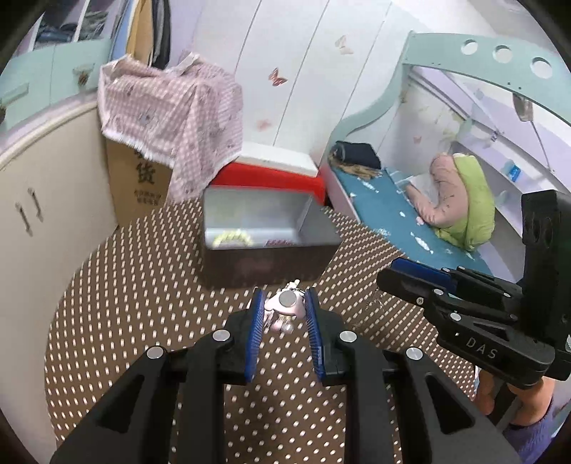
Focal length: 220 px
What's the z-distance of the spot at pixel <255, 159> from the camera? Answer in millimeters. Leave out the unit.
1251
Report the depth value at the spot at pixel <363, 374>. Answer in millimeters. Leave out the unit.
59
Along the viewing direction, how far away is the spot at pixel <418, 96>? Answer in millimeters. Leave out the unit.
1222
